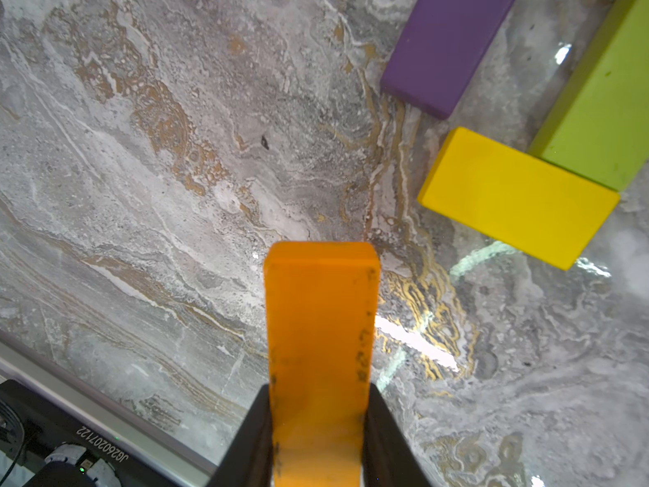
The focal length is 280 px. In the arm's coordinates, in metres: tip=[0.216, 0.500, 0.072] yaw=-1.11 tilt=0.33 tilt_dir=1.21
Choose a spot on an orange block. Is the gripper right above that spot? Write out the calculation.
Orange block: pixel (319, 317)
Spot straight below the gripper: (317, 401)
Offset right in the picture ≈ 0.004 m
Offset up in the picture ≈ 0.038 m
Picture right, in the arm's axes = (cos(yaw), sin(yaw)) = (cos(-1.11), sin(-1.11)) = (0.445, -0.896)
Picture up, in the arm's axes = (-sin(yaw), cos(yaw)) = (0.896, 0.445)
Move = offset right × picture right + offset up × picture up = 0.004 × (0.445, -0.896) + 0.038 × (0.896, 0.445) = (0.036, 0.013) m
Target = tip + move = (0.216, 0.500) + (0.036, 0.013) = (0.252, 0.513) m
Length of the move = √(0.036² + 0.013²) = 0.038 m
Lined up (within 0.02 m)? 0.038 ≥ 0.02, so no
